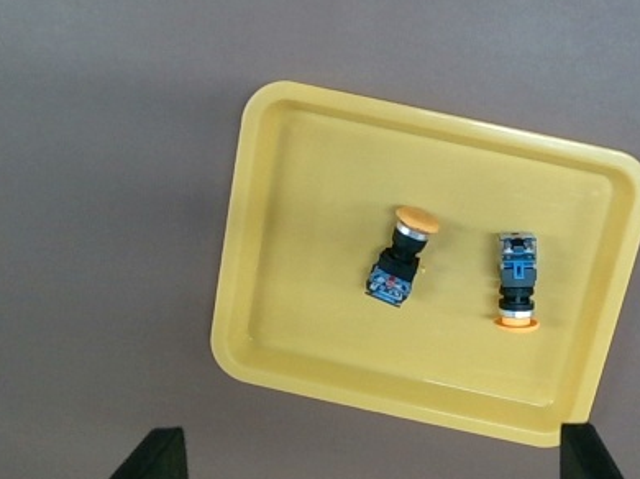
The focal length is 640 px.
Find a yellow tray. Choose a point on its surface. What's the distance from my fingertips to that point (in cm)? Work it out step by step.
Where the fingertips would meet: at (373, 435), depth ≈ 16.4 cm
Yellow tray: at (281, 301), depth ≈ 56.3 cm
Ahead = object depth − fingertip depth = 56.3 − 16.4 = 39.9 cm
Right of the fingertips ≈ -10.8 cm
Down from the fingertips ≈ 2.6 cm
Straight-line distance = √(ahead² + right² + down²) = √(39.9² + (-10.8)² + 2.6²) = 41.4 cm
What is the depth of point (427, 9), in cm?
50.6
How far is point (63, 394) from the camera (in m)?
0.598
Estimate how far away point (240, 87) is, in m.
0.529
